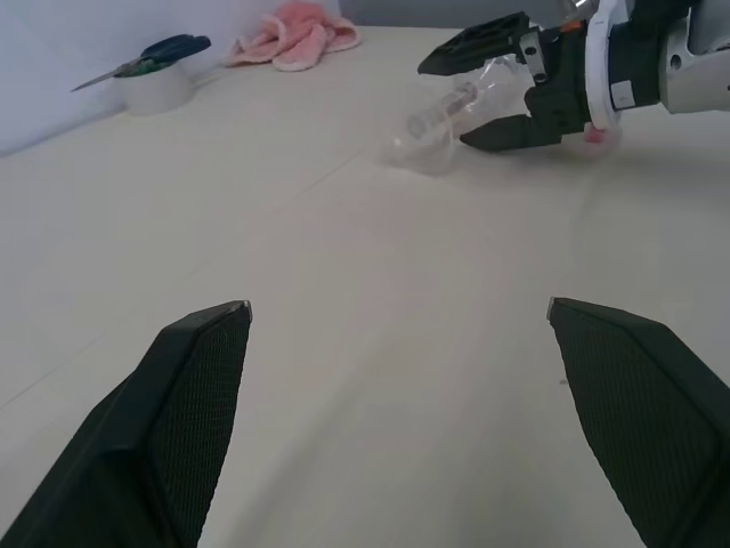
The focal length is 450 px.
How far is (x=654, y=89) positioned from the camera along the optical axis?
0.829 feet

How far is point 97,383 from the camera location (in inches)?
9.08

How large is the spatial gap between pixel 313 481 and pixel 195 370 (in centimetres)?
12.3

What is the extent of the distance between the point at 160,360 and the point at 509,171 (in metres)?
0.307

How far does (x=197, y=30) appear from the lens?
0.643m

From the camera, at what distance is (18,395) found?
0.232 m

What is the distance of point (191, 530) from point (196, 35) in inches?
28.79

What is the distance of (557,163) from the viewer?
327 millimetres

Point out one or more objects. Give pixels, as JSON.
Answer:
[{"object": "wine glass", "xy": [451, 115]}]

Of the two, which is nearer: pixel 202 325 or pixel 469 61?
pixel 202 325

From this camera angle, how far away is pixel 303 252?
290mm

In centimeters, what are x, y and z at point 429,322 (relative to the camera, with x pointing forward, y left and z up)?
(23.0, -3.2, -2.2)

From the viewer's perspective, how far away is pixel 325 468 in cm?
17.9

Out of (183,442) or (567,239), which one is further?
(567,239)

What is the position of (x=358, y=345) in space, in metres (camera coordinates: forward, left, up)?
(0.225, 0.004, -0.033)

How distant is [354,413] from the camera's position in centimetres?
19.6

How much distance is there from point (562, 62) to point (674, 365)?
256 mm
